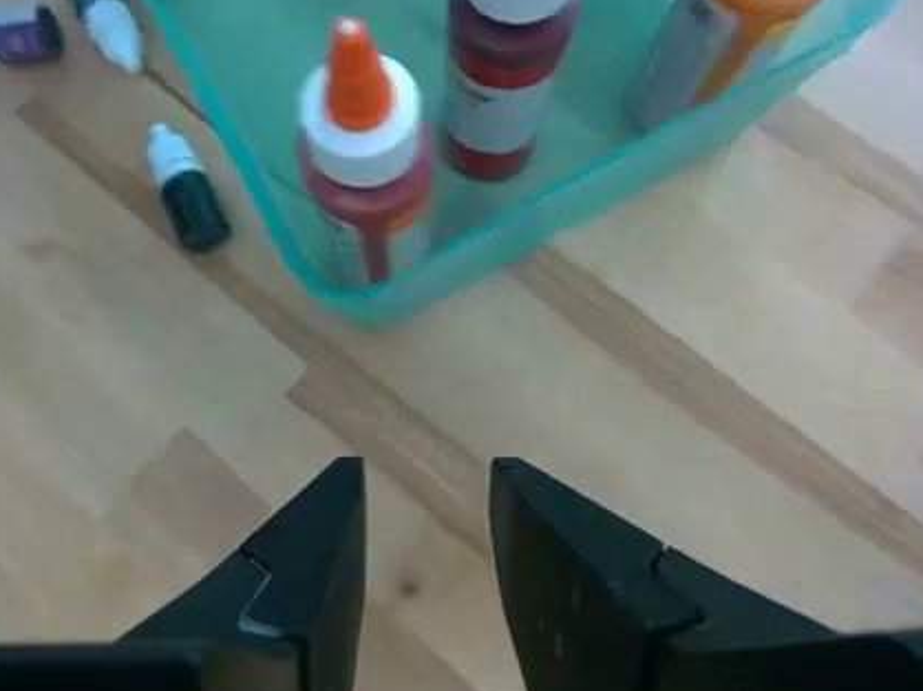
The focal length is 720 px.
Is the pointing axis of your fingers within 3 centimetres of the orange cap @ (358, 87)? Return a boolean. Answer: False
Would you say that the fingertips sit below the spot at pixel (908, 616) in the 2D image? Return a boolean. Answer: False
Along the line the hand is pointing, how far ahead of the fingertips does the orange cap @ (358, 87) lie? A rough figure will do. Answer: 0.06 metres
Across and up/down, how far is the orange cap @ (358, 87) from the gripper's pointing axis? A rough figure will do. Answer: 0.01 metres to the left; 0.06 metres up
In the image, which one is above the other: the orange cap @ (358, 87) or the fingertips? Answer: The orange cap @ (358, 87)
